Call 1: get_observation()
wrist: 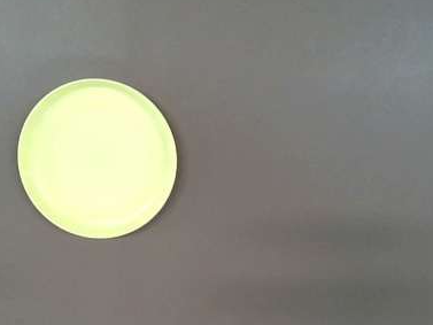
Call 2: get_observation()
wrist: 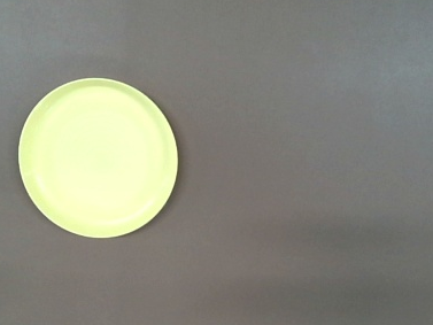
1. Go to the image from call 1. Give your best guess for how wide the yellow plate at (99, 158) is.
Approximately 189 millimeters.
